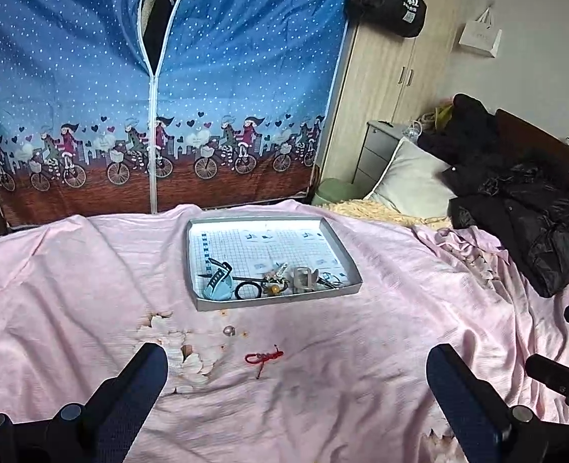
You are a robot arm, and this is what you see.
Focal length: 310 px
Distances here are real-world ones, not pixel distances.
| direct distance pixel (96, 421)–pixel (386, 19) | 1489 millimetres. |
| pixel (487, 98) camera depth | 1301 millimetres. |
| pixel (386, 19) camera depth | 1067 millimetres. |
| pixel (224, 313)-pixel (96, 421) closer to camera | Pixel (96, 421). |
| sensor-to-pixel (341, 118) distance | 1471 millimetres. |
